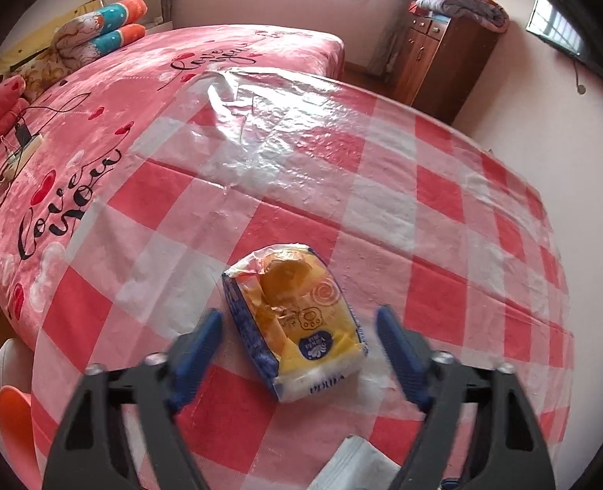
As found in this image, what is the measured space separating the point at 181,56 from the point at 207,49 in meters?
0.100

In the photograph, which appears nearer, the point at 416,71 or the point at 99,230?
the point at 99,230

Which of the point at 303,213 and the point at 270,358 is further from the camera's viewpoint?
the point at 303,213

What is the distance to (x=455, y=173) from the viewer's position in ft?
0.732

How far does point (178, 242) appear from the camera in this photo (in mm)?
138

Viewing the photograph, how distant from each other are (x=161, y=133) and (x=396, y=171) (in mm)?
225

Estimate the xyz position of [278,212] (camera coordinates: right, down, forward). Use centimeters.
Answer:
(-1.5, -2.2, 16.0)

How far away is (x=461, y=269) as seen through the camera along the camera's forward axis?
163mm

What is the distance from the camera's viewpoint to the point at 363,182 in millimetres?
186

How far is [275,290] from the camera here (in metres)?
0.119

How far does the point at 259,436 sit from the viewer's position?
0.309ft

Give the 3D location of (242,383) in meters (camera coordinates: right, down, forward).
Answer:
(-0.030, 0.072, 0.107)

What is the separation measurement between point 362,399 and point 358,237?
104 mm

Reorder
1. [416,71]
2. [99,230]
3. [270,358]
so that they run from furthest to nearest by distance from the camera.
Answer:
[416,71] → [99,230] → [270,358]

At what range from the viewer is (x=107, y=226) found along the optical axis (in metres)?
0.133

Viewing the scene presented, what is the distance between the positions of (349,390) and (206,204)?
0.147m

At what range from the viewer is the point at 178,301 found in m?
0.122

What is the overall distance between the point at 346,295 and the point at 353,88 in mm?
278

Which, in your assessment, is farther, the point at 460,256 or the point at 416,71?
the point at 416,71

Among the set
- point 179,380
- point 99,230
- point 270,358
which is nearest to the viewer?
point 179,380

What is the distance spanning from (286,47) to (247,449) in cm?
100.4

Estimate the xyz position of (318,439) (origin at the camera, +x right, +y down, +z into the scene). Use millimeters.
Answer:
(9, 104, 97)

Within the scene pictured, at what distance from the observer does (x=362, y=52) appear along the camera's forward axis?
1715mm
